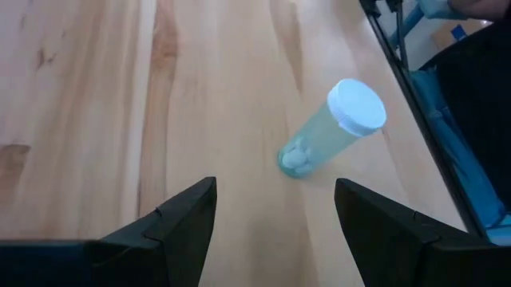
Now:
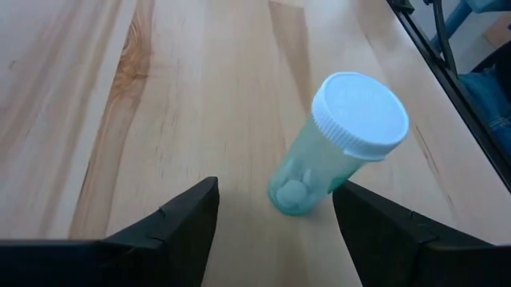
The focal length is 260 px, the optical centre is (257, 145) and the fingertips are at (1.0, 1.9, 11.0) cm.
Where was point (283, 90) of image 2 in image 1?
[282, 74]
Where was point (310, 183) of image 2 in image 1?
[311, 155]
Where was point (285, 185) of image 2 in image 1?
[291, 152]
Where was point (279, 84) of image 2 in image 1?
[279, 69]
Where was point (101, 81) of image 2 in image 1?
[140, 54]
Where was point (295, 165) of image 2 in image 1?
[303, 141]
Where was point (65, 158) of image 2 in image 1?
[124, 119]
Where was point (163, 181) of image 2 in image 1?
[202, 144]
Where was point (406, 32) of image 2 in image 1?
[374, 32]
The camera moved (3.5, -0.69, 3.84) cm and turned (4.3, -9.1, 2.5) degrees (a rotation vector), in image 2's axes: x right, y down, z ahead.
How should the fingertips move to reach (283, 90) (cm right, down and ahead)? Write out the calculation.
Match in image 1: (282, 74)
Lens distortion: small
Without the rotation = (282, 74) rotated by (-4.3, 9.1, -2.5) degrees = (321, 91)
Disparity in x = 321 - 283 = 38 px
Pixels from centre = 321 - 257 = 64 px
Depth = (focal length * move right - pixels from centre * move ahead) / disparity = (260 * 3.5 - 64 * 3.84) / 38 = (910 - 245.76) / 38 = 664.24 / 38 = 17.5 cm
Right of the camera = (x - centre x) * depth / focal length = (283 - 257) * 17.5 / 260 = 1.8 cm
Down from the camera = (y - centre y) * depth / focal length = (90 - 145) * 17.5 / 260 = -3.7 cm
Offset = (right, down, depth) - fingertips = (1.8, -3.7, 17.5) - (1.0, 1.9, 11.0) = (0.8, -5.6, 6.5) cm
Would the fingertips close on that exact spot? no
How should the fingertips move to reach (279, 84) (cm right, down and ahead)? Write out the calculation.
Match in image 1: (279, 69)
Lens distortion: small
Without the rotation = (279, 69) rotated by (-4.3, 9.1, -2.5) degrees = (318, 86)
Disparity in x = 318 - 279 = 39 px
Pixels from centre = 318 - 257 = 61 px
Depth = (focal length * move right - pixels from centre * move ahead) / disparity = (260 * 3.5 - 61 * 3.84) / 39 = (910 - 234.24) / 39 = 675.76 / 39 = 17.3 cm
Right of the camera = (x - centre x) * depth / focal length = (279 - 257) * 17.3 / 260 = 1.5 cm
Down from the camera = (y - centre y) * depth / focal length = (84 - 145) * 17.3 / 260 = -4.1 cm
Offset = (right, down, depth) - fingertips = (1.5, -4.1, 17.3) - (1.0, 1.9, 11.0) = (0.5, -6.0, 6.3) cm
Would the fingertips close on that exact spot? no
